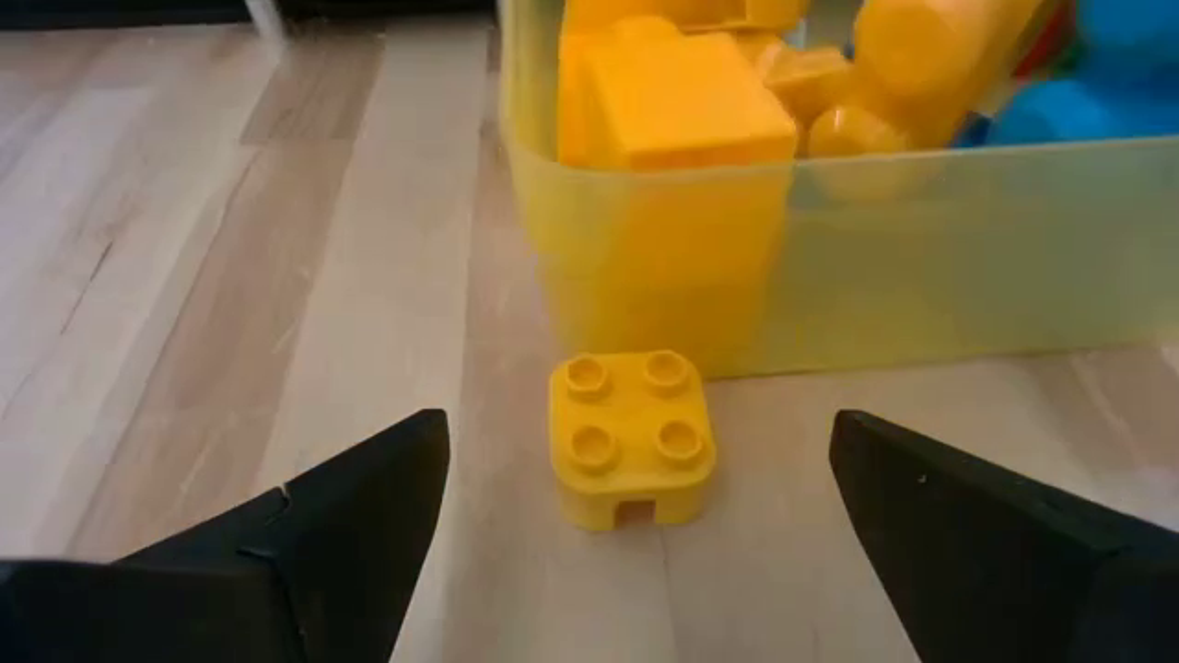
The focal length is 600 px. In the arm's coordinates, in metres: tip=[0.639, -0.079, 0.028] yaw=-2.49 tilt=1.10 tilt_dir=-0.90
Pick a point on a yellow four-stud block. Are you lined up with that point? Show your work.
Yellow four-stud block: at (630, 439)
Going straight down, the gripper lands at: (647, 455)
Gap right in the picture ≈ -0.003 m
Gap up in the picture ≈ 0.004 m
Picture right, in the arm's axes = (cos(yaw), sin(yaw)) = (cos(-2.49), sin(-2.49)) = (-0.795, -0.606)
Picture up, in the arm's axes = (-sin(yaw), cos(yaw)) = (0.606, -0.795)
Move = gap right × picture right + gap up × picture up = -0.003 × (-0.795, -0.606) + 0.004 × (0.606, -0.795) = (0.005, -0.001) m
Target = tip + move = (0.639, -0.079) + (0.005, -0.001) = (0.644, -0.080) m
Length of the move = √(0.005² + (-0.001)²) = 0.005 m
Lined up (within 0.02 m)? 0.005 < 0.02, so yes
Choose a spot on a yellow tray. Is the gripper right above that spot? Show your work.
Yellow tray: at (885, 260)
Going straight down, the gripper lands at: (647, 455)
Gap right in the picture ≈ 0.049 m
Gap up in the picture ≈ 0.031 m
Picture right, in the arm's axes = (cos(yaw), sin(yaw)) = (cos(-2.49), sin(-2.49)) = (-0.795, -0.606)
Picture up, in the arm's axes = (-sin(yaw), cos(yaw)) = (0.606, -0.795)
Move = gap right × picture right + gap up × picture up = 0.049 × (-0.795, -0.606) + 0.031 × (0.606, -0.795) = (-0.020, -0.054) m
Target = tip + move = (0.639, -0.079) + (-0.020, -0.054) = (0.619, -0.133) m
Length of the move = √((-0.020)² + (-0.054)²) = 0.058 m
Lined up (within 0.02 m)? 0.058 ≥ 0.02, so no
